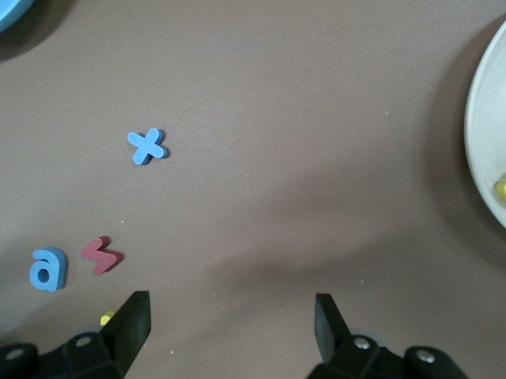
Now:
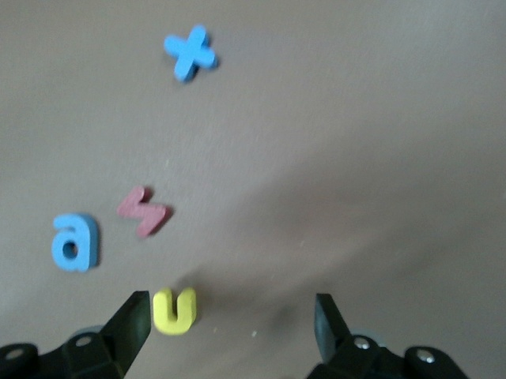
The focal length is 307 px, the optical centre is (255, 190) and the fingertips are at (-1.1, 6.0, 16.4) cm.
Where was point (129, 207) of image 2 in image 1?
[90, 251]
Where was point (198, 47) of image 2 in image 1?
[153, 143]
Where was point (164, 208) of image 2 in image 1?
[116, 255]
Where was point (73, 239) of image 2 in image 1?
[46, 268]
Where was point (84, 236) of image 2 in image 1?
[55, 266]
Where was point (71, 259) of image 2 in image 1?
[43, 282]
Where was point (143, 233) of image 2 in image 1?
[99, 270]
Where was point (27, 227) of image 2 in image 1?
[12, 253]
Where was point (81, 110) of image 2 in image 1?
[60, 174]
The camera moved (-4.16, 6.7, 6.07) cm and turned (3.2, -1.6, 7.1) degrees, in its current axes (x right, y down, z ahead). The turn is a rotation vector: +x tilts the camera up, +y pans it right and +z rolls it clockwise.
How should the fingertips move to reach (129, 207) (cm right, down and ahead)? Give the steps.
In image 1: (90, 251)
Lens distortion: small
With the camera's turn undone = (90, 251) rotated by (-3.2, 1.6, -7.1) degrees = (108, 288)
Disparity in y = 288 − 207 = 81 px
Pixels from centre = 288 − 190 = 98 px
Depth = (focal length × move down − pixels from centre × move ahead) / disparity = (307 × 6.7 − 98 × 6.07) / 81 = (2056.9 − 594.86) / 81 = 1462.04 / 81 = 18.0 cm
Right of the camera = (x − centre x) × depth / focal length = (129 − 255) × 18.0 / 307 = -7.4 cm
Down from the camera = (y − centre y) × depth / focal length = (207 − 190) × 18.0 / 307 = 1.0 cm
From the fingertips = (right, down, depth) − fingertips = (-7.4, 1.0, 18.0) − (-1.1, 6.0, 16.4) = (-6.3, -5.0, 1.6) cm
Between the fingers? no
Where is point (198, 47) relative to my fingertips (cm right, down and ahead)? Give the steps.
In image 1: (153, 143)
Lens distortion: small
With the camera's turn undone = (153, 143) rotated by (-3.2, 1.6, -7.1) degrees = (159, 173)
Disparity in y = 173 − 47 = 126 px
Pixels from centre = 173 − 190 = -17 px
Depth = (focal length × move down − pixels from centre × move ahead) / disparity = (307 × 6.7 − (-17) × 6.07) / 126 = (2056.9 − (-103.19)) / 126 = 2160.09 / 126 = 17.1 cm
Right of the camera = (x − centre x) × depth / focal length = (198 − 255) × 17.1 / 307 = -3.2 cm
Down from the camera = (y − centre y) × depth / focal length = (47 − 190) × 17.1 / 307 = -8.0 cm
From the fingertips = (right, down, depth) − fingertips = (-3.2, -8.0, 17.1) − (-1.1, 6.0, 16.4) = (-2.1, -14.0, 0.7) cm
Between the fingers? no
